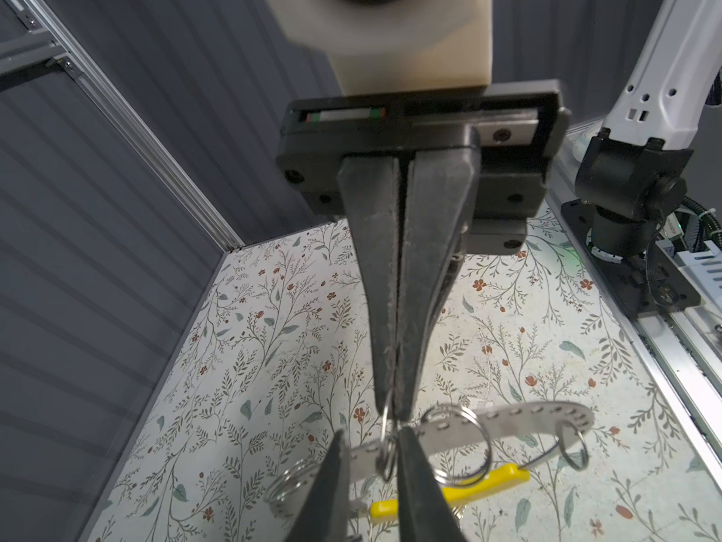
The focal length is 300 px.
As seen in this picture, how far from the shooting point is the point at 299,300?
1.872ft

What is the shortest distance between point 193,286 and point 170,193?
0.671 ft

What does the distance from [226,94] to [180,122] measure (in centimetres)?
12.7

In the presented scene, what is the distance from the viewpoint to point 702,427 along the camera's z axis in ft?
0.85

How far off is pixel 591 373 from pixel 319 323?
14.68 inches

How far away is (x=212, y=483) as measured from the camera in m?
0.40

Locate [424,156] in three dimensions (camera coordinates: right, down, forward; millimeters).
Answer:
(21, -34, 98)

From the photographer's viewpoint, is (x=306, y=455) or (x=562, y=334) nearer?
(x=562, y=334)

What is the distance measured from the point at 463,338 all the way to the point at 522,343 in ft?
0.23

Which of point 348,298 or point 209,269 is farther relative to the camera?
point 209,269

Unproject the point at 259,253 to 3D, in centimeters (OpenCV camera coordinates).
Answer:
(-23.9, -3.8, 72.9)

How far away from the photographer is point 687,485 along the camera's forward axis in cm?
24.0

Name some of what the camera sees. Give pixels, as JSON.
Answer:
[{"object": "keyring", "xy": [486, 445]}, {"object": "yellow segment", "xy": [458, 495]}]

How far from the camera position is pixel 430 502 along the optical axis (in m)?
0.07

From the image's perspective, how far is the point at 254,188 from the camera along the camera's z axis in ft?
2.42

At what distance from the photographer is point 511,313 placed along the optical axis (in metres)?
0.39

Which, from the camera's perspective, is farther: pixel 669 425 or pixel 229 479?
pixel 229 479

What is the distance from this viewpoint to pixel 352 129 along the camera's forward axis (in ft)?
0.36
